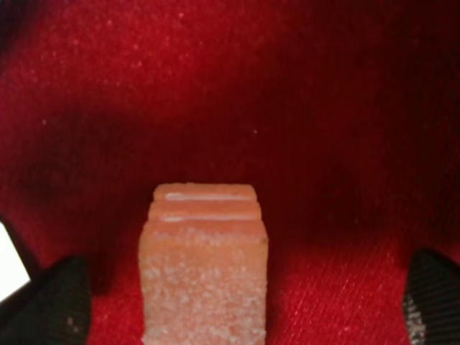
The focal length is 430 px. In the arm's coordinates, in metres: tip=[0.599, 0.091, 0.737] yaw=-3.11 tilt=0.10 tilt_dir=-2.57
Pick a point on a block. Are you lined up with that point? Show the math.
Block: pixel (203, 246)
Where the gripper would land: (245, 281)
Offset right in the picture ≈ -0.011 m
Offset up in the picture ≈ 0.024 m
Picture right, in the arm's axes = (cos(yaw), sin(yaw)) = (cos(-3.11), sin(-3.11)) = (-1.000, -0.032)
Picture up, in the arm's axes = (-sin(yaw), cos(yaw)) = (0.032, -1.000)
Move = offset right × picture right + offset up × picture up = -0.011 × (-1.000, -0.032) + 0.024 × (0.032, -1.000) = (0.012, -0.024) m
New position = tip + move = (0.599, 0.091) + (0.012, -0.024) = (0.611, 0.067) m
Length of the move = √(0.012² + (-0.024)²) = 0.027 m
Lined up (within 0.02 m)? 0.027 ≥ 0.02, so no
